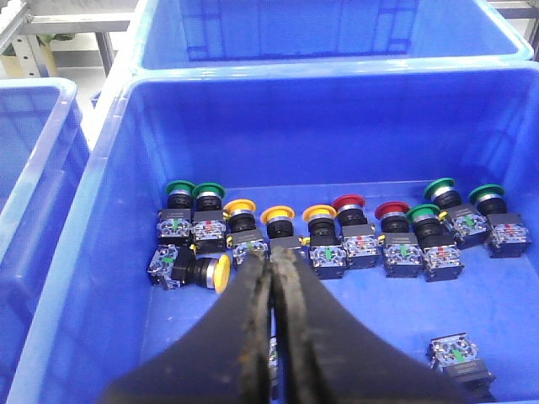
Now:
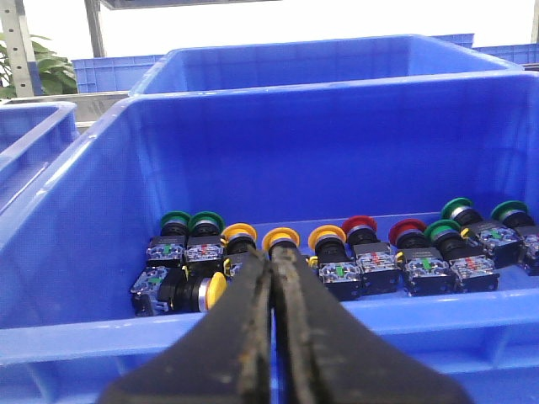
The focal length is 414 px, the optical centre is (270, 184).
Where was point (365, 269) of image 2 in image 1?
[351, 253]
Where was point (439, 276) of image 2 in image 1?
[412, 264]
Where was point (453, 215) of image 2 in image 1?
[435, 194]
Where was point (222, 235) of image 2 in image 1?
[225, 209]
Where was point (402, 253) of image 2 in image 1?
[384, 237]
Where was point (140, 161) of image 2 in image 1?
[145, 141]
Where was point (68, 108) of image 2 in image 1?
[70, 93]
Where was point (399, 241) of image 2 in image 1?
[383, 221]
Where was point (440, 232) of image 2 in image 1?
[421, 215]
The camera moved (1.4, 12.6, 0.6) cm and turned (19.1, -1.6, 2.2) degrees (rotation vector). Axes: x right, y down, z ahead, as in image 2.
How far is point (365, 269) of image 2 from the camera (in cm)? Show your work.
Same point in image 1: (351, 253)
Lens distortion: small
With the camera's turn undone = (351, 253) rotated by (-19.1, 1.6, -2.2) degrees = (380, 406)
Parallax in y = 406 - 269 = 137 px
Pixels from centre = 406 - 184 = 222 px
Depth = (focal length × move down - pixels from centre × move ahead) / parallax = (414 × 12.6 - 222 × 0.6) / 137 = (5216.4 - 133.2) / 137 = 5083.2 / 137 = 37.1 cm
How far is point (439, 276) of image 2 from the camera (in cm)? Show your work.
Same point in image 1: (412, 264)
Lens distortion: small
With the camera's turn undone = (412, 264) rotated by (-19.1, 1.6, -2.2) degrees = (451, 418)
Parallax in y = 418 - 276 = 142 px
Pixels from centre = 418 - 184 = 234 px
Depth = (focal length × move down - pixels from centre × move ahead) / parallax = (414 × 12.6 - 234 × 0.6) / 142 = (5216.4 - 140.4) / 142 = 5076 / 142 = 35.7 cm
